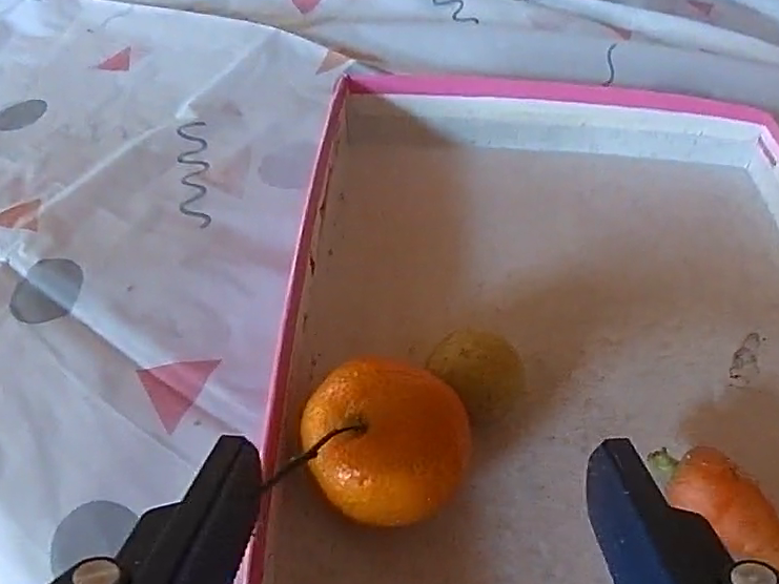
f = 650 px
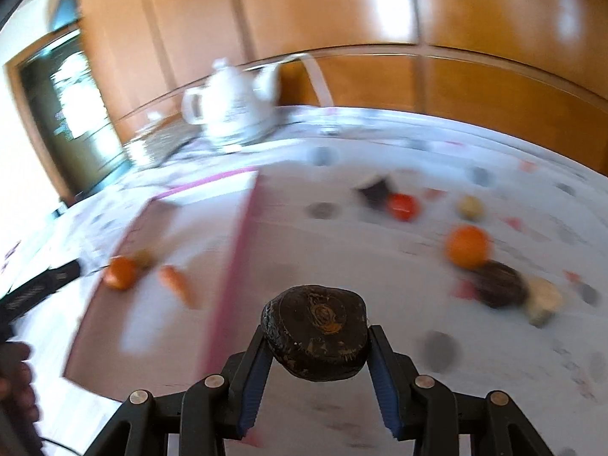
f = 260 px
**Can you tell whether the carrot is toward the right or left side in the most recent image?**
Left

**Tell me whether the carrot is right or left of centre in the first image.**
Right

